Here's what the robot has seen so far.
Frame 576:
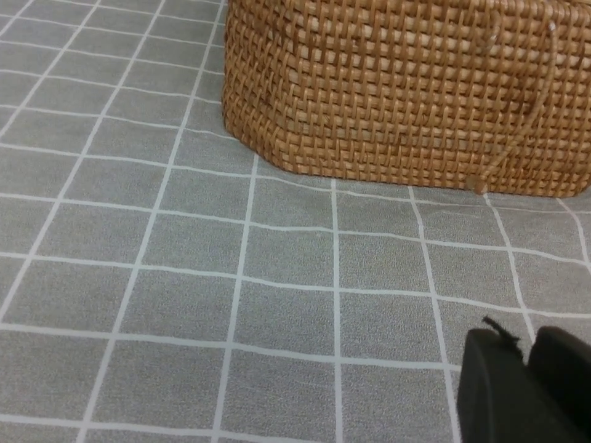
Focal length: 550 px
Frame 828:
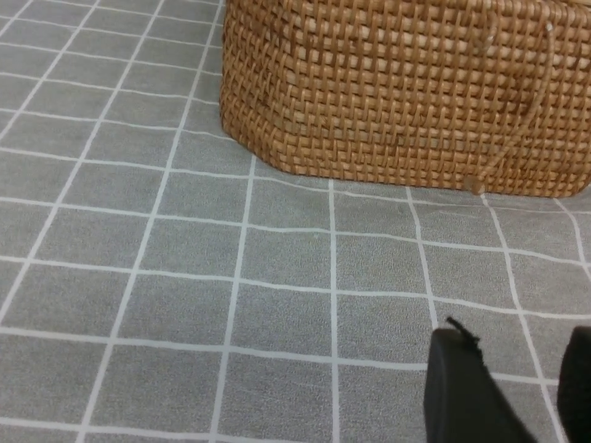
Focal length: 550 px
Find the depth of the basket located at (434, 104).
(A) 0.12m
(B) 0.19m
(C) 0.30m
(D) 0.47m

C

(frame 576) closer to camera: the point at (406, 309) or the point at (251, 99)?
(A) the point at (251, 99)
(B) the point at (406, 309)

B

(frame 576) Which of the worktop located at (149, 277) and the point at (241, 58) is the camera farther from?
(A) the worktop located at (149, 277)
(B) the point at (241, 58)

B

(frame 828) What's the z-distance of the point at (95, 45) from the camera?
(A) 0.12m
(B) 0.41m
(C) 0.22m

B

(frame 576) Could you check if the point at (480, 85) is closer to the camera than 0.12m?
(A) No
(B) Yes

A

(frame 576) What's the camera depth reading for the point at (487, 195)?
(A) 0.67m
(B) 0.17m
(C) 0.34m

C

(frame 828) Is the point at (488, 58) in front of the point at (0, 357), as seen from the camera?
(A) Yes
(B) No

B

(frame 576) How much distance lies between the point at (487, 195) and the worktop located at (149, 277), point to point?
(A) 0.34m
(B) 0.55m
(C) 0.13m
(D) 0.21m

D

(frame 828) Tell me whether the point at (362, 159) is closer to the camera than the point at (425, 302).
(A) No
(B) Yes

A

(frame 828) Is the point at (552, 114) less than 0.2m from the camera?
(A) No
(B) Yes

A

